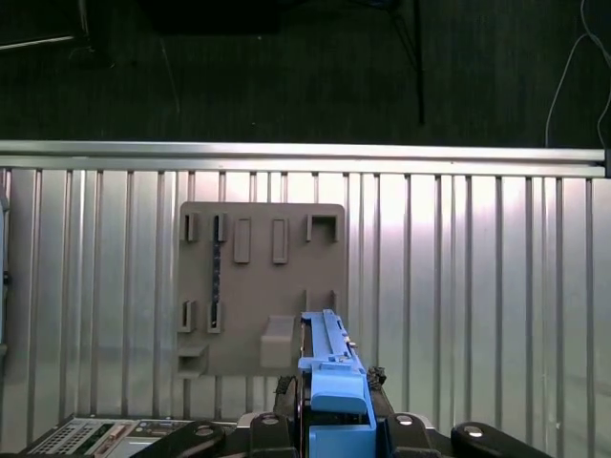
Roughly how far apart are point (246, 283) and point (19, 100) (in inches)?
52.40

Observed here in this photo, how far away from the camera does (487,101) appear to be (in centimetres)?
130.4

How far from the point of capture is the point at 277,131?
4.216 feet

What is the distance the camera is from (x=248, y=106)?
1.287 meters

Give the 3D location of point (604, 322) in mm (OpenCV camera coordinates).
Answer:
(388, 116, 484)

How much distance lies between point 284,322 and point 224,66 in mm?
1121

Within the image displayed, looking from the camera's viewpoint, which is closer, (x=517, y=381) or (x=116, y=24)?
(x=517, y=381)

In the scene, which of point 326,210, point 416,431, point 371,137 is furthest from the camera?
point 371,137

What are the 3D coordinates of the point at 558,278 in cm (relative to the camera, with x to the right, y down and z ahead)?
(32.8, 5.8, 48.5)

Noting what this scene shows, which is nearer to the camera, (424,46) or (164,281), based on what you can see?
(164,281)

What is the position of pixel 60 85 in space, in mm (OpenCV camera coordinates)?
(-846, -511, 1289)

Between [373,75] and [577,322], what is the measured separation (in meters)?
1.049

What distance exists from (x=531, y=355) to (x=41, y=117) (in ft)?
5.084

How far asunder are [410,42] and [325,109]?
35.4 centimetres

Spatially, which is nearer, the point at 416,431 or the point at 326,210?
the point at 416,431

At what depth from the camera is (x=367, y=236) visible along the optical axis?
0.485m

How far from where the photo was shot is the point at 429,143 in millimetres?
1291

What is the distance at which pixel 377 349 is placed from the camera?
0.481 metres

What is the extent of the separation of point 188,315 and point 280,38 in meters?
1.140

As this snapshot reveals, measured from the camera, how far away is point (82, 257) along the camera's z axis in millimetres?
480

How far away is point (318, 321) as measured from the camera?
0.731ft

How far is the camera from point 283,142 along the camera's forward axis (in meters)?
1.287

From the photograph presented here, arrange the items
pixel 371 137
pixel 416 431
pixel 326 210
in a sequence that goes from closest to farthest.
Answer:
pixel 416 431 → pixel 326 210 → pixel 371 137
